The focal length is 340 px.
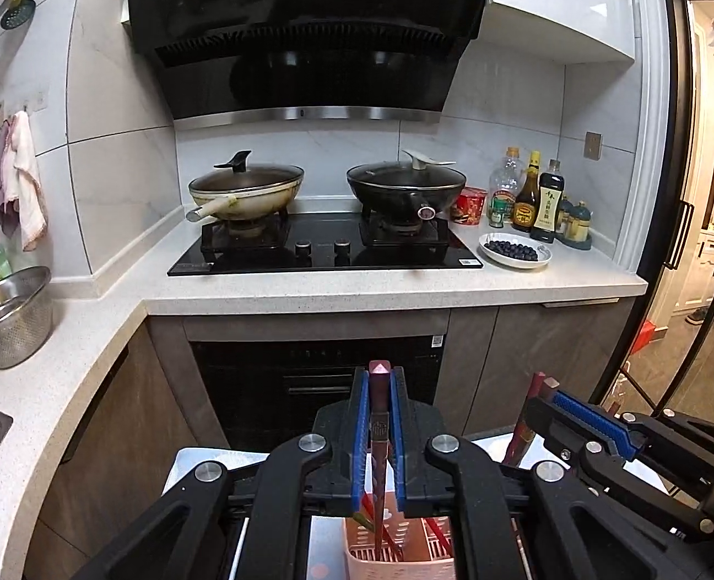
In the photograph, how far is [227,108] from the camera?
2.986ft

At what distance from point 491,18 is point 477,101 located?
0.375 meters

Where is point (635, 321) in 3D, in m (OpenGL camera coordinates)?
(0.900, -0.106, -0.824)

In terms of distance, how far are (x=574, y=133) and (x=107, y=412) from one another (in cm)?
158.9

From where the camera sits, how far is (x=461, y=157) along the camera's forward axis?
1.113 m

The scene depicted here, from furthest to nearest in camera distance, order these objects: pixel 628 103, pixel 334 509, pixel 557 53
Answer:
pixel 557 53, pixel 628 103, pixel 334 509

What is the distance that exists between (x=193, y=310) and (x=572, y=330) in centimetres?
93.6

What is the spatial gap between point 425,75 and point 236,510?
1.070 meters

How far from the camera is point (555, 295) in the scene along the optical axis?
2.315ft

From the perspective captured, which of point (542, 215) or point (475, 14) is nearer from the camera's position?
point (475, 14)

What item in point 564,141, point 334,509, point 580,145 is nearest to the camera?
point 334,509

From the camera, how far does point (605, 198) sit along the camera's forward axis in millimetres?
876

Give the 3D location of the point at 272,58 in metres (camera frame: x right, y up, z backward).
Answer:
(-0.250, 0.657, -0.781)

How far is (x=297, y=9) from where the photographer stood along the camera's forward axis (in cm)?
57.6

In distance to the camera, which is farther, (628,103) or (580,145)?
(580,145)

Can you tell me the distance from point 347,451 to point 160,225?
1.086 meters

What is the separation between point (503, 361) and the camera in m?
0.809

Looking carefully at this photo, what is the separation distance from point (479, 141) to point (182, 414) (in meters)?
1.307

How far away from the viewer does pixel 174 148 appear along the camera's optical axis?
1000 mm

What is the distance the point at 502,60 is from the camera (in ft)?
3.070

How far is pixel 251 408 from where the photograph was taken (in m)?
0.825

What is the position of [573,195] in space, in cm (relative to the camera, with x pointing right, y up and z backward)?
(80.5, 35.7, -104.5)

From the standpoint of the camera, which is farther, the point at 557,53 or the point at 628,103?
the point at 557,53
